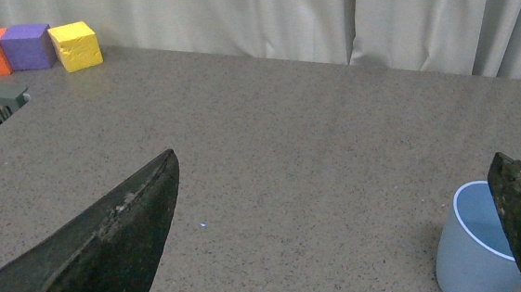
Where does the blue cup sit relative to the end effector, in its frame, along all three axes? About 0.129 m right, 0.188 m down and 0.106 m forward.
